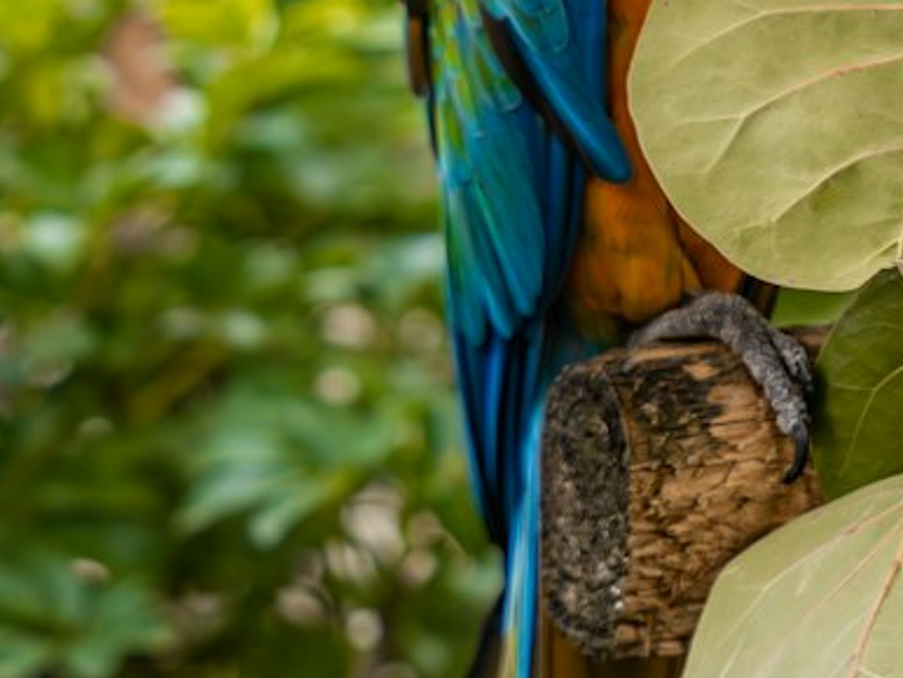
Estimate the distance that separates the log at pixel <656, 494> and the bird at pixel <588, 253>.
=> around 0.2 m
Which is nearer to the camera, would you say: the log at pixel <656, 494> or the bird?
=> the log
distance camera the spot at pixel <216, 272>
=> around 1.7 m
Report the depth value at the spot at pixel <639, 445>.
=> around 1.2 m
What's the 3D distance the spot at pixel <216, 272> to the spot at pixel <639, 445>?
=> around 0.6 m
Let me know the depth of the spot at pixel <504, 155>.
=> around 1.4 m
